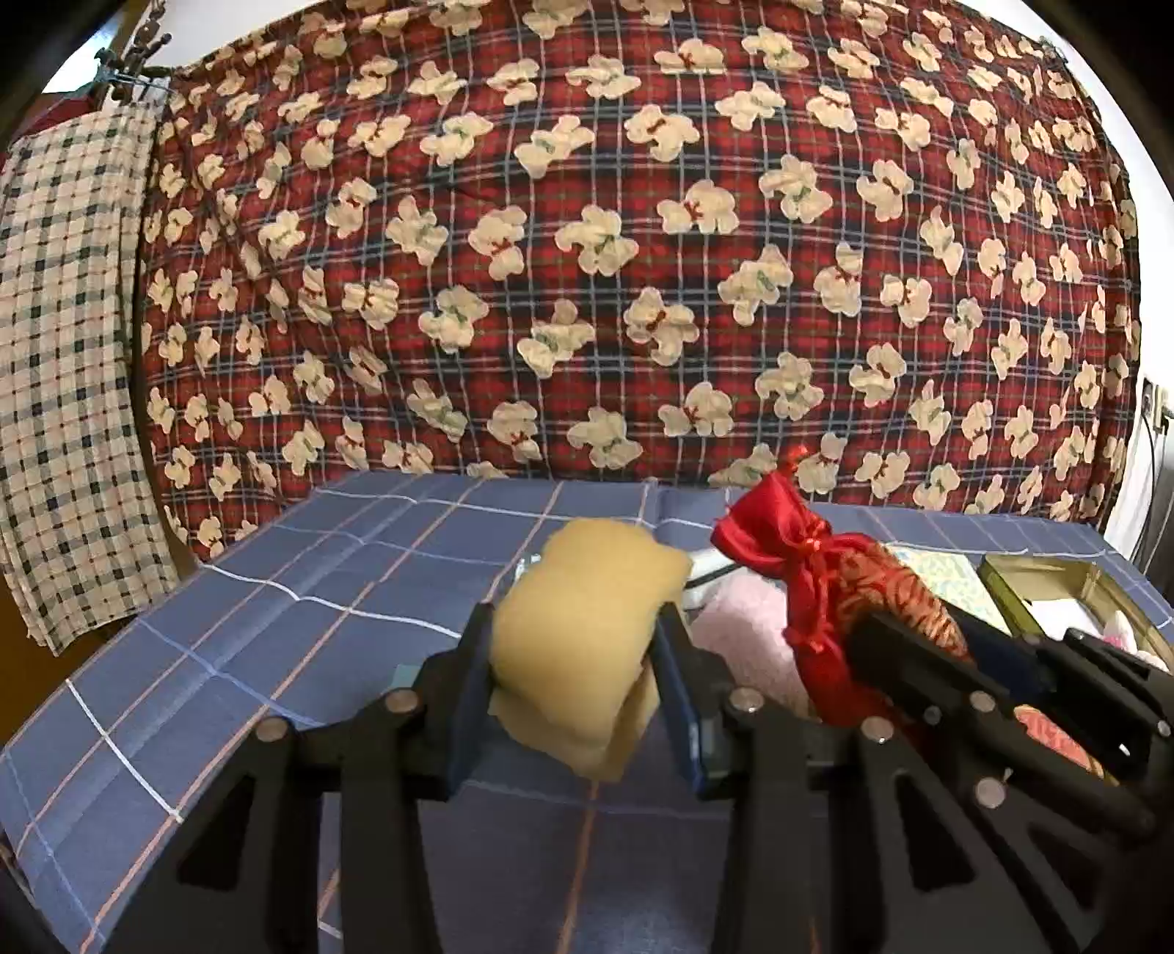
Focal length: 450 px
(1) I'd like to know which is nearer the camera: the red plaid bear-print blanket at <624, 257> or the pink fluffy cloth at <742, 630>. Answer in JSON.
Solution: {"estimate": "pink fluffy cloth"}
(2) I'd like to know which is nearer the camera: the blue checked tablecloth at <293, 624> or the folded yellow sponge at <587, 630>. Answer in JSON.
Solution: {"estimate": "folded yellow sponge"}
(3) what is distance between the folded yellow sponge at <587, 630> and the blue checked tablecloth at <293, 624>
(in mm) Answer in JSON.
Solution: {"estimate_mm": 242}
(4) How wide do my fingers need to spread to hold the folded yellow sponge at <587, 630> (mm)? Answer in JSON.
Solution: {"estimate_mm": 37}
